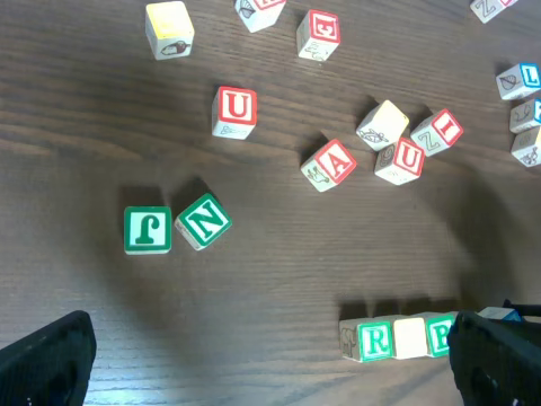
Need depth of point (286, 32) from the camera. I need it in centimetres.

Roughly 35.4cm

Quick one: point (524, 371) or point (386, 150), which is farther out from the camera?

Point (386, 150)

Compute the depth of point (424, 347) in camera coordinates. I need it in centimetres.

Roughly 30.0cm

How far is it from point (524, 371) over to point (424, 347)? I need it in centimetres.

Roughly 26.2cm

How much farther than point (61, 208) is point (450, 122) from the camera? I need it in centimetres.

Roughly 9.8cm

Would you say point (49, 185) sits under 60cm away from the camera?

Yes

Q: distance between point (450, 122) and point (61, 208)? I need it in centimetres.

Roughly 35.0cm

